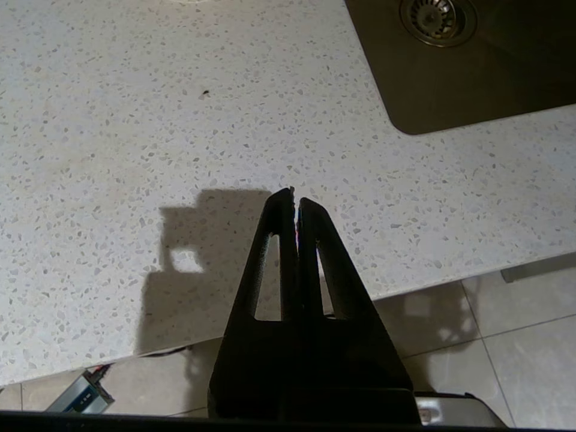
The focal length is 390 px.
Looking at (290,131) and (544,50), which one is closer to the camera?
(290,131)

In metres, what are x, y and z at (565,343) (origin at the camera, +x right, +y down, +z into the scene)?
(0.776, 0.359, 1.152)

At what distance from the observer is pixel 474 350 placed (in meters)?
1.129

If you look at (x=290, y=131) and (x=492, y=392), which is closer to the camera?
(x=290, y=131)

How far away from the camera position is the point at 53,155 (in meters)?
0.245

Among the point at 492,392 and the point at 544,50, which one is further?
the point at 492,392

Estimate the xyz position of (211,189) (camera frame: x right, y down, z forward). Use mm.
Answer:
(-50, -17, 249)

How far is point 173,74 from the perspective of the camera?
0.273m

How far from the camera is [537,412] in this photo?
43.13 inches

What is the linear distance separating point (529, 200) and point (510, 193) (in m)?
0.013

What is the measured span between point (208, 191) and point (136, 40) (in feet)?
0.433

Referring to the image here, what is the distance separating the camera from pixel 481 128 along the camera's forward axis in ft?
0.934

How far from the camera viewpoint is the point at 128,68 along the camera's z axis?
27.1 centimetres

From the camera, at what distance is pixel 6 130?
247 mm

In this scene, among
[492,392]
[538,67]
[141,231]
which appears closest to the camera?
[141,231]

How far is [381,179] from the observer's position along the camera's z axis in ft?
0.865

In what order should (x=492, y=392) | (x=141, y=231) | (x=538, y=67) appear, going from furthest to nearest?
(x=492, y=392)
(x=538, y=67)
(x=141, y=231)

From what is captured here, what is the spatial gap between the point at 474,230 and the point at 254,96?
0.561ft

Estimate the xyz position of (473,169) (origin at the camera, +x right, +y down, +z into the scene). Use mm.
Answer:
(124, -31, 274)

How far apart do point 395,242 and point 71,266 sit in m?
0.200

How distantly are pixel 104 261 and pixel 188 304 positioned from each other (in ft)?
0.193

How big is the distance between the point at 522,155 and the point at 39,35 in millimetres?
355

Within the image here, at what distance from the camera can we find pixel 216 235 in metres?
0.240
